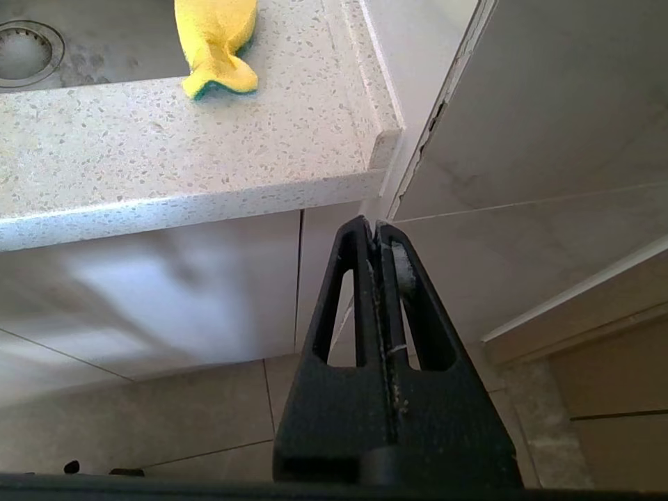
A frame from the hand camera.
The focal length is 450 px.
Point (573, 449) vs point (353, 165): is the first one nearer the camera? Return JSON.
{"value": false}
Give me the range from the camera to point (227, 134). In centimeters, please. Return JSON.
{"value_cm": 30.7}
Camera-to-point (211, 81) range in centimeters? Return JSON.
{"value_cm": 30.2}
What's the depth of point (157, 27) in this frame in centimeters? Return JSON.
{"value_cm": 59.9}
